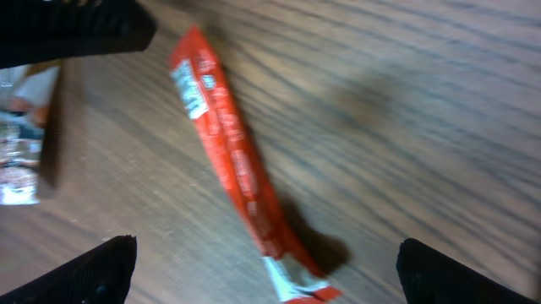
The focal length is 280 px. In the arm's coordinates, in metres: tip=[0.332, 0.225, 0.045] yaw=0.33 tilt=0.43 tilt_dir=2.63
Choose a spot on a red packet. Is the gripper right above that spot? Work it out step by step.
Red packet: pixel (301, 286)
Where the gripper would land: (297, 206)
Offset right in the image ≈ 0.007 m
Offset up in the image ≈ -0.032 m
Image right, in the arm's axes = (cos(yaw), sin(yaw)) = (cos(0.33), sin(0.33)) = (0.946, 0.324)
Image up, in the arm's axes = (-sin(yaw), cos(yaw)) = (-0.324, 0.946)
Move = offset right × image right + offset up × image up = 0.007 × (0.946, 0.324) + (-0.032) × (-0.324, 0.946) = (0.017, -0.028) m
Goal = tip + move = (0.332, 0.225) + (0.017, -0.028) = (0.349, 0.197) m
Length of the move = √(0.017² + (-0.028)²) = 0.033 m
Lined up (within 0.02 m)? 0.033 ≥ 0.02, so no
